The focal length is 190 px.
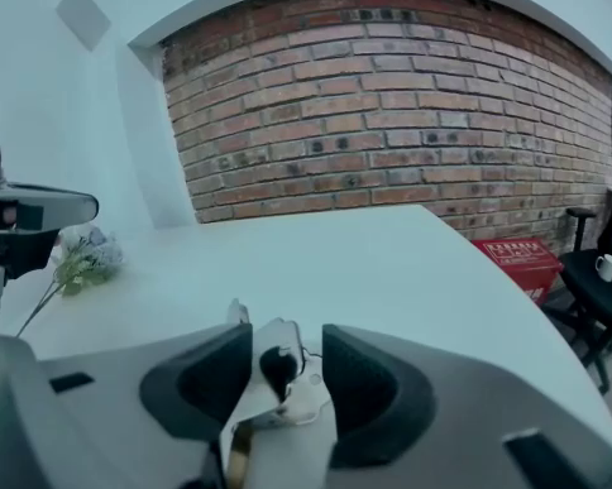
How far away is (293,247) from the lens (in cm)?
29.8

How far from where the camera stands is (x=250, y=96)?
479 mm

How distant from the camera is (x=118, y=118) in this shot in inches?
12.98

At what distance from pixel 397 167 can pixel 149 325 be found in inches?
27.10

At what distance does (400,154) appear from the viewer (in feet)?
1.742

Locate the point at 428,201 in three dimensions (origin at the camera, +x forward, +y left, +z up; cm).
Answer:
(58.7, -41.4, 13.8)

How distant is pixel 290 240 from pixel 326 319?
0.570ft

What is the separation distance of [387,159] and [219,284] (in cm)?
57.5

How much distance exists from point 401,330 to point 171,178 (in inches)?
29.98

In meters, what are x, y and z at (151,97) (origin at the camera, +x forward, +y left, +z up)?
(0.420, 0.525, 0.506)

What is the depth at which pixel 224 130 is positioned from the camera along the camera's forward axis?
531 mm

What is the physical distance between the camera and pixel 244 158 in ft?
1.873

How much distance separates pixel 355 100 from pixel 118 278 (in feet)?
2.397

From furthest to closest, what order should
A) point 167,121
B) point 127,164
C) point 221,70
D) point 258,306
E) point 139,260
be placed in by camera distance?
point 167,121, point 221,70, point 127,164, point 139,260, point 258,306

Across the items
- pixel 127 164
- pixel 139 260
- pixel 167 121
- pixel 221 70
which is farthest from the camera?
pixel 167 121

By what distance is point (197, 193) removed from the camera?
64.1 cm

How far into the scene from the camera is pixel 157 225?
1.685 feet

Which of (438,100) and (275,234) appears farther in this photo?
(438,100)

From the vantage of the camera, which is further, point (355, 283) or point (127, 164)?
point (127, 164)

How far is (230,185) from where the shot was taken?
2.022 ft

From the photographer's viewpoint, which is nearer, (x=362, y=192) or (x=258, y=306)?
(x=258, y=306)

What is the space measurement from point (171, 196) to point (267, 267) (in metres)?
0.565

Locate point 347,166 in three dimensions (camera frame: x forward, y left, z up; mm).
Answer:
(561, -131, 241)
